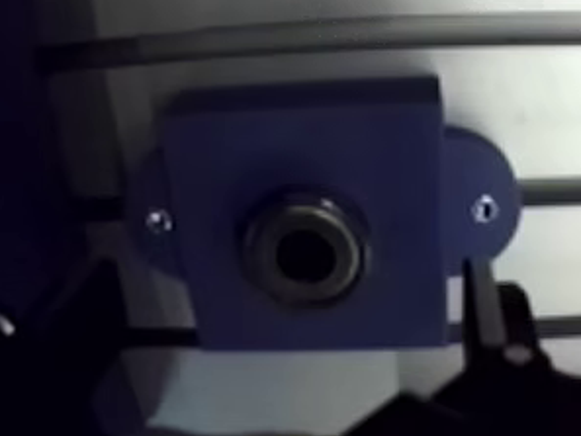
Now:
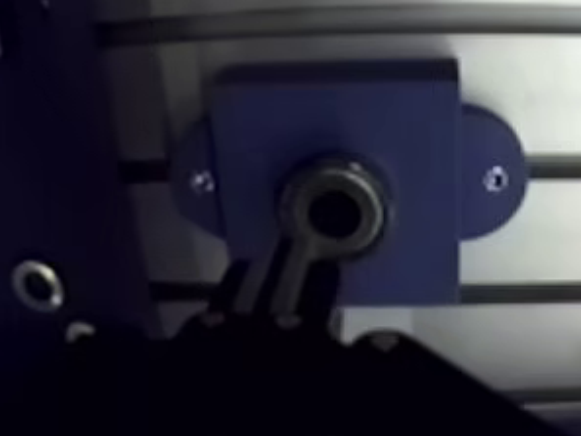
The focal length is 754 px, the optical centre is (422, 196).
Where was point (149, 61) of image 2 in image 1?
[96, 88]
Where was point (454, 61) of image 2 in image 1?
[435, 79]
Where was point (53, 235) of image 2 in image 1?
[4, 280]
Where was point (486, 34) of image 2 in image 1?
[470, 47]
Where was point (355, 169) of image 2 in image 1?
[326, 205]
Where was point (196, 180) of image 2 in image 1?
[152, 219]
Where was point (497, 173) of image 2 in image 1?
[486, 201]
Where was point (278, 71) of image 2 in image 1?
[237, 95]
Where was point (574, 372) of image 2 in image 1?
hidden
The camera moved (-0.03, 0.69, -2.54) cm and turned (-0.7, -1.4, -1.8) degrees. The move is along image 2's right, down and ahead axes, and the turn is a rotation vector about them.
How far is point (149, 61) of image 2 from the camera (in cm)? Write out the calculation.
Same point in image 1: (96, 88)
Lens distortion: too large to triangulate
Depth by eye ≈ 23.5 cm
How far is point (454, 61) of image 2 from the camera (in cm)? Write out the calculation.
Same point in image 1: (435, 79)
Lens distortion: small
Without the rotation = (435, 79) rotated by (0.7, 1.4, 1.8) degrees = (457, 70)
Parallax in y = 70 − 61 = 9 px, too small to triangulate
Depth by eye ≈ 22.8 cm
